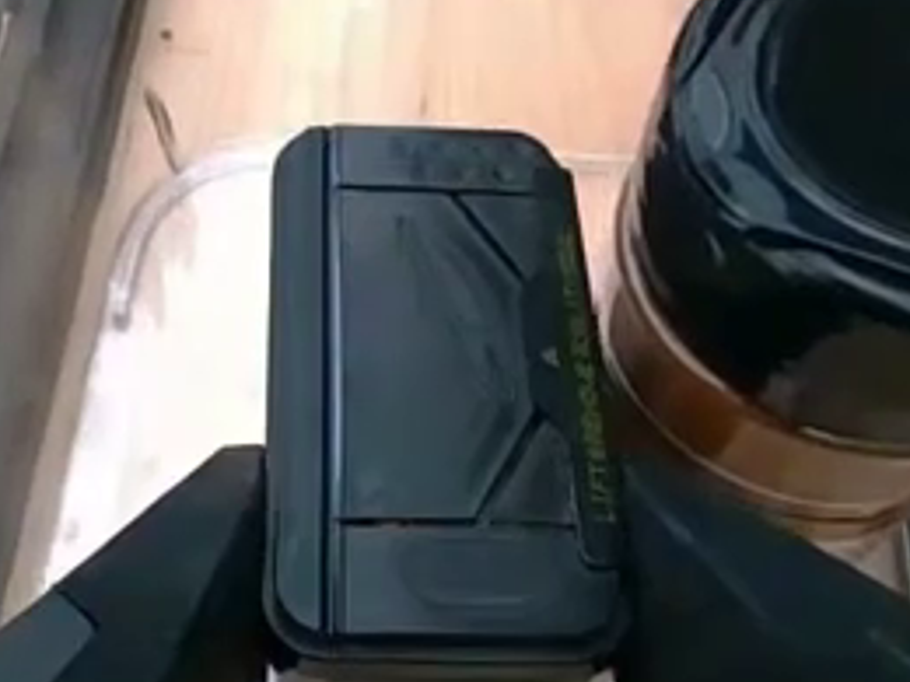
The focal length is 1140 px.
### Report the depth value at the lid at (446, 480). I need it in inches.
3.6 in.

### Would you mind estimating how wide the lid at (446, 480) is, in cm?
2.8 cm.

